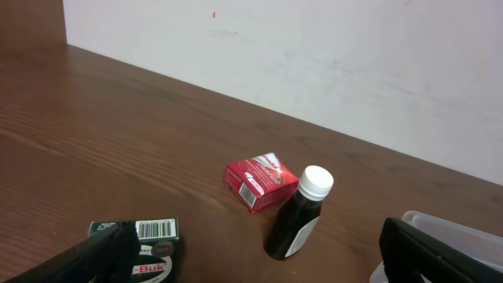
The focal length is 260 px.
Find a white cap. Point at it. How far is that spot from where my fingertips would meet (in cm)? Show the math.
Where the fingertips would meet: pixel (250, 232), depth ~ 9.5 cm
White cap: pixel (316, 182), depth ~ 24.1 cm
Ahead = object depth - fingertip depth = 24.1 - 9.5 = 14.6 cm
Right of the fingertips ~ 6.0 cm
Down from the fingertips ~ 0.4 cm
Total distance = sqrt(ahead**2 + right**2 + down**2) = sqrt(14.6**2 + 6.0**2 + 0.4**2) = 15.8 cm
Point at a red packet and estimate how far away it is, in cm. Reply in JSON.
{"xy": [259, 181], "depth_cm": 33.2}
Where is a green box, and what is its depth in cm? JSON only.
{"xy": [149, 244], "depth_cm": 20.1}
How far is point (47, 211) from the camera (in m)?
0.262
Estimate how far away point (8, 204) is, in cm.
25.7
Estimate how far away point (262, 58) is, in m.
0.585
